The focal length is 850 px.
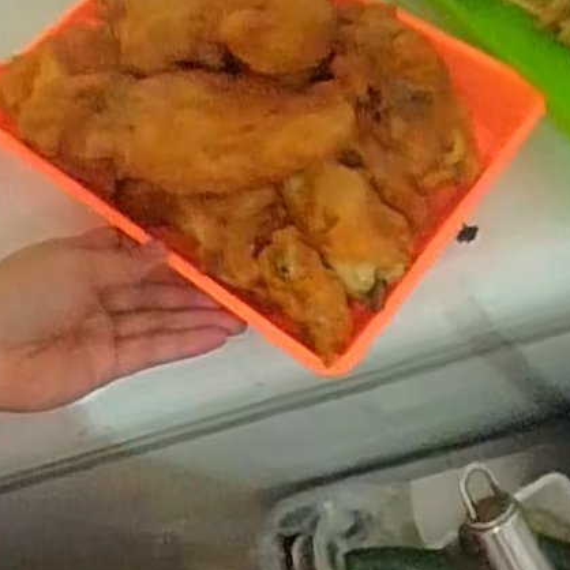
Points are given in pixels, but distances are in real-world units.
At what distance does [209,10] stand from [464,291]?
20.5 cm

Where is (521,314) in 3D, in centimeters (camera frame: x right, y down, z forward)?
(13.6, 1.7, 49.6)

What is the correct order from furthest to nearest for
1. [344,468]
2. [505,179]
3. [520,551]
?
[344,468] → [505,179] → [520,551]

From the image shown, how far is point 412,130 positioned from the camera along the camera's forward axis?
1.448 ft

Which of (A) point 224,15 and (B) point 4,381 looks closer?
(B) point 4,381

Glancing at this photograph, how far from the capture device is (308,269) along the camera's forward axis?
40.7 cm

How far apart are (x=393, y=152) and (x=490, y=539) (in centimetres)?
22.8

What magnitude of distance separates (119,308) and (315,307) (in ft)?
0.343

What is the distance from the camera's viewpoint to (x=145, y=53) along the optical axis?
18.73 inches

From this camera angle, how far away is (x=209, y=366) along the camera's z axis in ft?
1.432

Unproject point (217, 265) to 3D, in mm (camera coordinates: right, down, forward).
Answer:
(-34, -10, 430)

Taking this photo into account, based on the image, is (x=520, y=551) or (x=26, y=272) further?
(x=26, y=272)

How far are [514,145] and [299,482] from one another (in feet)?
1.167

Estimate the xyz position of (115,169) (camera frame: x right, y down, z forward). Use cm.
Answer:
(-8.9, -6.0, 44.2)

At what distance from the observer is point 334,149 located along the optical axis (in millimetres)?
427

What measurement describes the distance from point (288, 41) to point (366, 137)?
0.210ft

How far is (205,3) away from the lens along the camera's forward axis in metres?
0.435

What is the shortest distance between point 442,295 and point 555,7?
0.642 feet

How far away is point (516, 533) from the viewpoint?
0.890 feet

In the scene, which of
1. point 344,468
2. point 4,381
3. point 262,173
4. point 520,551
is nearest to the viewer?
point 520,551

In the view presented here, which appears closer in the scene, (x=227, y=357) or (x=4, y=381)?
(x=4, y=381)

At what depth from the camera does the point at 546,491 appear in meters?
0.649

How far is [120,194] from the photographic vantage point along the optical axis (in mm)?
465
